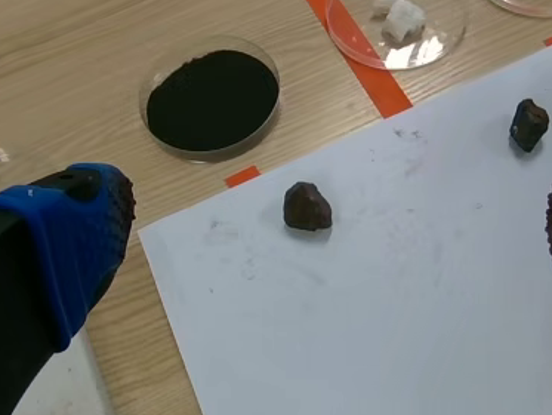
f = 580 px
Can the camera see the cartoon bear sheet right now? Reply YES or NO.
NO
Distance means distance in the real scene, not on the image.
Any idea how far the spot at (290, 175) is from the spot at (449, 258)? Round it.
approximately 4in
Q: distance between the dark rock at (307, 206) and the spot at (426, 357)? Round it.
approximately 4in
